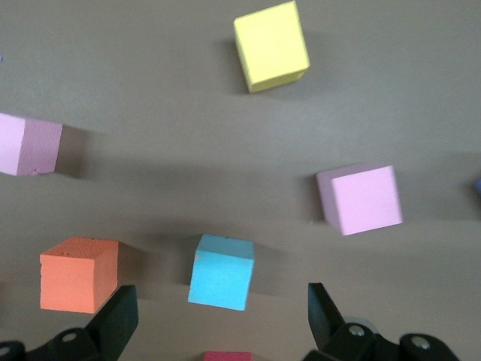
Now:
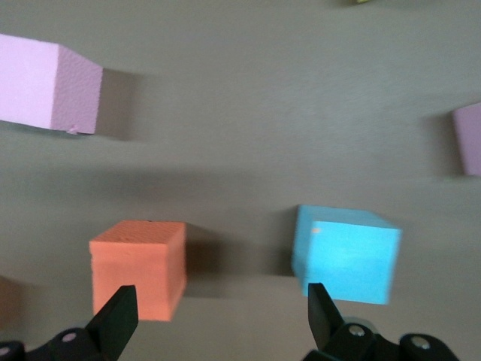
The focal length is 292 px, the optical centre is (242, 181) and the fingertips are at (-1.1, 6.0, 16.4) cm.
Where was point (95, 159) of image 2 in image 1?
[54, 191]
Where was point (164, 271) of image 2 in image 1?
[91, 278]
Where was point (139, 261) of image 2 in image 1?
[74, 271]
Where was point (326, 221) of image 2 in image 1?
[204, 251]
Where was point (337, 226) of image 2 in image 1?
[211, 255]
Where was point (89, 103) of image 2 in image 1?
[50, 151]
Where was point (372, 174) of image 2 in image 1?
[257, 215]
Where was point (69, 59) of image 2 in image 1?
[34, 126]
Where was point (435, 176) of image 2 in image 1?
[303, 219]
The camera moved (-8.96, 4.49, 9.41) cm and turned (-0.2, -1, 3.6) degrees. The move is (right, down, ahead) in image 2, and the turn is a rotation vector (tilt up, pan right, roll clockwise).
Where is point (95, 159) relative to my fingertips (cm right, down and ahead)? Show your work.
In image 1: (54, 191)
Lens distortion: small
Corrected for the turn = (54, 191) rotated by (0.2, 1, -3.6) degrees = (62, 201)
Parallax in y = 201 - 159 = 42 px
Pixels from centre = 201 - 181 = 20 px
Depth = (focal length · move down - pixels from centre · move ahead) / parallax = (292 · 4.49 - 20 · 9.41) / 42 = (1311.08 - 188.2) / 42 = 1122.88 / 42 = 26.7 cm
Right of the camera = (x - centre x) · depth / focal length = (95 - 242) · 26.7 / 292 = -13.4 cm
Down from the camera = (y - centre y) · depth / focal length = (159 - 181) · 26.7 / 292 = -2.0 cm
Offset = (right, down, depth) - fingertips = (-13.4, -2.0, 26.7) - (-1.1, 6.0, 16.4) = (-12.3, -8.0, 10.3) cm
Between the fingers? no
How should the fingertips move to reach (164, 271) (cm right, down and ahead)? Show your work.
In image 1: (91, 278)
Lens distortion: small
Corrected for the turn = (91, 278) rotated by (0.2, 1, -3.6) degrees = (104, 285)
Parallax in x = 104 - 164 = -60 px
Pixels from centre = 104 - 242 = -138 px
Depth = (focal length · move right - pixels from centre · move ahead) / parallax = (292 · (-8.96) - (-138) · 9.41) / (-60) = (-2616.32 - (-1298.58)) / (-60) = -1317.74 / (-60) = 22.0 cm
Right of the camera = (x - centre x) · depth / focal length = (164 - 242) · 22.0 / 292 = -5.9 cm
Down from the camera = (y - centre y) · depth / focal length = (271 - 181) · 22.0 / 292 = 6.8 cm
Offset = (right, down, depth) - fingertips = (-5.9, 6.8, 22.0) - (-1.1, 6.0, 16.4) = (-4.8, 0.8, 5.6) cm
Between the fingers? no
